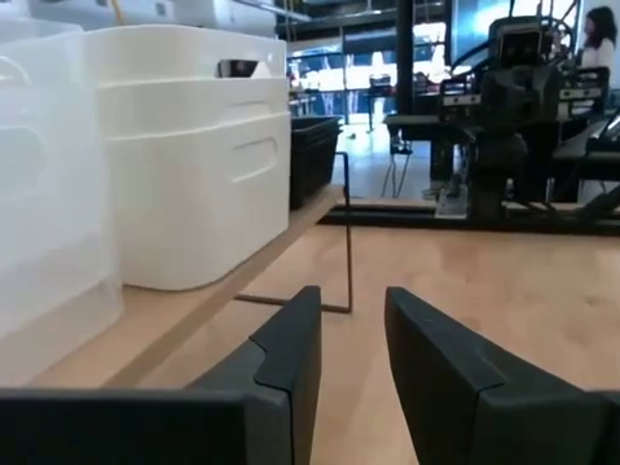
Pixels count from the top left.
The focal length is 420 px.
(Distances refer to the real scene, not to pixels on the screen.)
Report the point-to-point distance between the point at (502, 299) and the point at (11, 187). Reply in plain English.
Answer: Straight-line distance, the point at (502, 299) to the point at (11, 187): 47.3 cm.
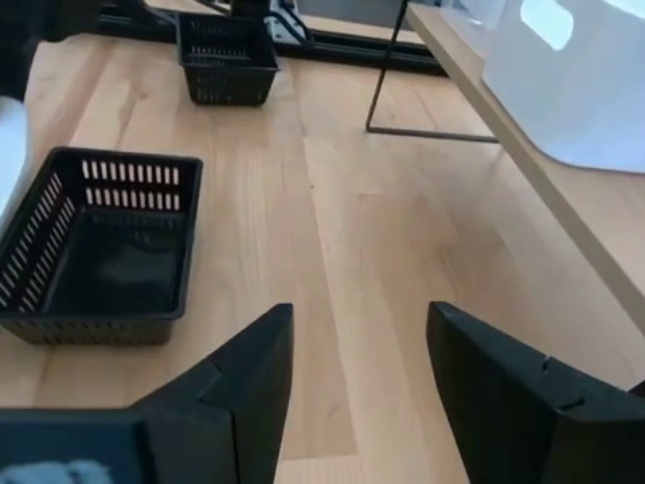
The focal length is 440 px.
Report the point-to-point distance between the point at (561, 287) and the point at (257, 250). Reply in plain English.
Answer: Straight-line distance, the point at (561, 287) to the point at (257, 250): 27.7 cm.
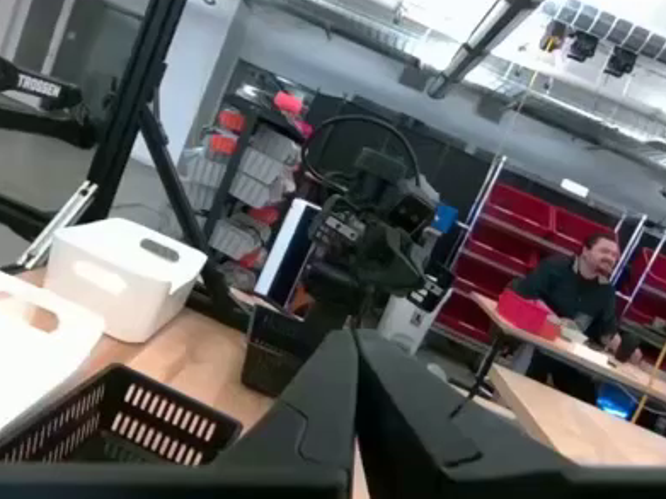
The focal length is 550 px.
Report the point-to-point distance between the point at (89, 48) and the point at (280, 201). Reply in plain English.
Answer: Straight-line distance, the point at (89, 48) to the point at (280, 201): 186.5 cm.
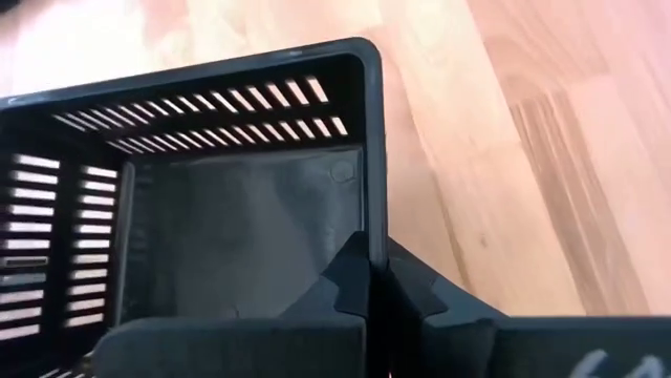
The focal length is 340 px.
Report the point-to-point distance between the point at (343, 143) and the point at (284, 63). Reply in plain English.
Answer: Straight-line distance, the point at (343, 143) to the point at (284, 63): 5.9 cm.
